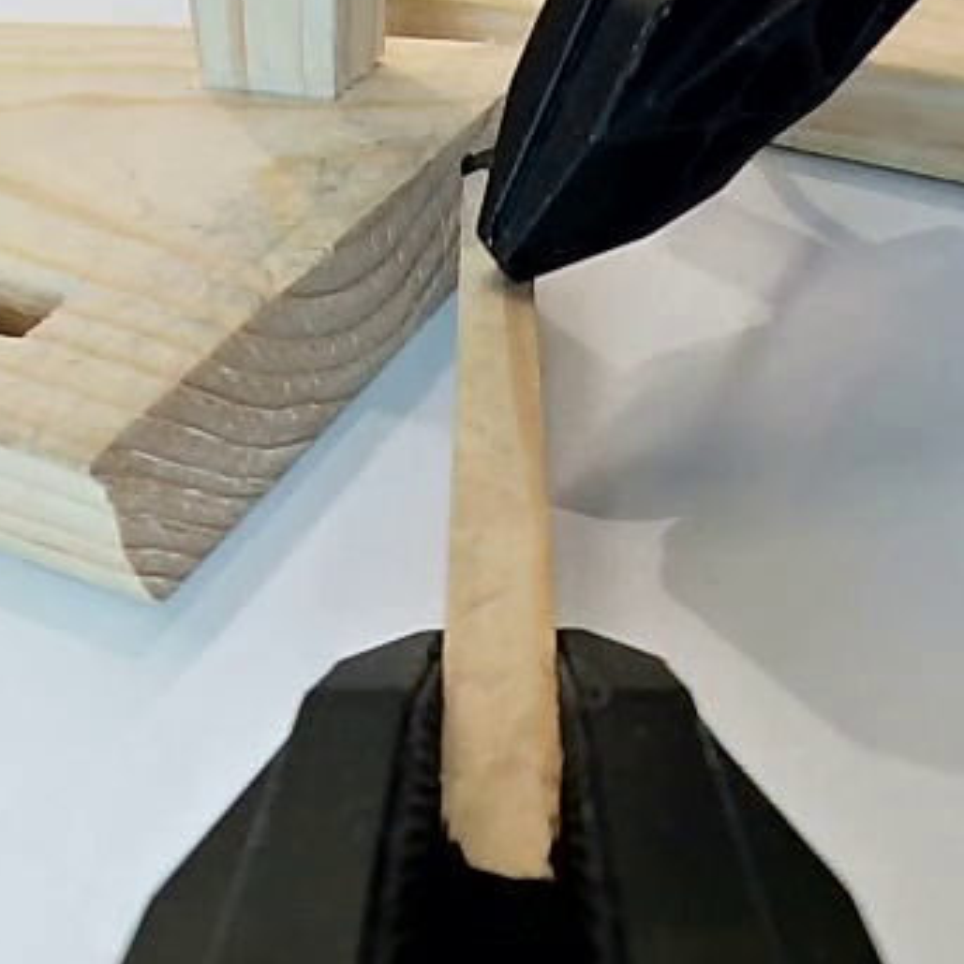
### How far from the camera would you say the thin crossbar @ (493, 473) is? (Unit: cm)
9.8 centimeters from the camera.

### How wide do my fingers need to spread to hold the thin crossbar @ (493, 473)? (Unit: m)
Maybe 0.011 meters.

